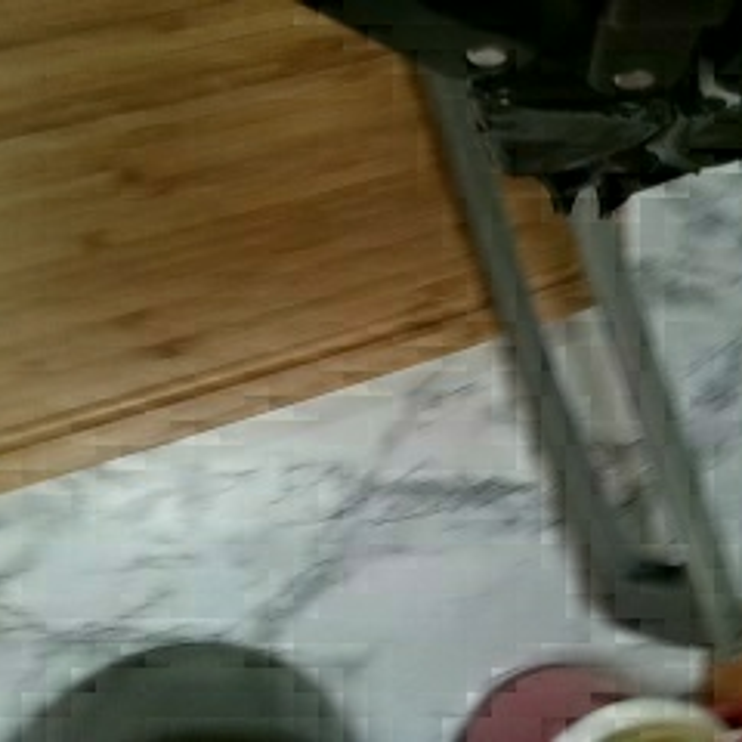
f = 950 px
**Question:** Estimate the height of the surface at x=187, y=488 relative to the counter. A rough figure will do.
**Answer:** 0 inches

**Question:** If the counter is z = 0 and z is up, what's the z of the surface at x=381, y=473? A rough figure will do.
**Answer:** 0 inches

